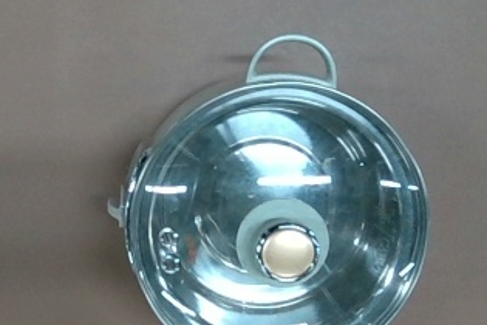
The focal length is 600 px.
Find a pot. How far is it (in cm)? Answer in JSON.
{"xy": [274, 232], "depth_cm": 43.9}
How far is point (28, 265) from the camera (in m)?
0.624
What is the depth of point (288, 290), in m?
0.560
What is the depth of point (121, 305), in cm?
63.2
